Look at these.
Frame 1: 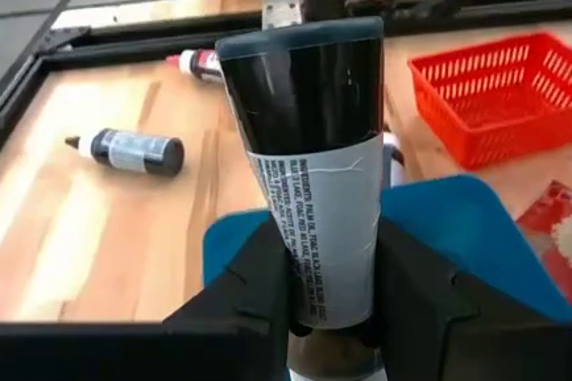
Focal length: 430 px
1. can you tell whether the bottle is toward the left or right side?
Left
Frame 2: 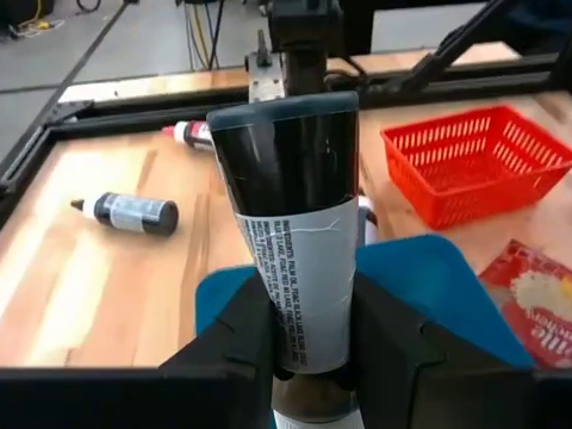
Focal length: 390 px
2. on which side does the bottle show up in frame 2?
Left
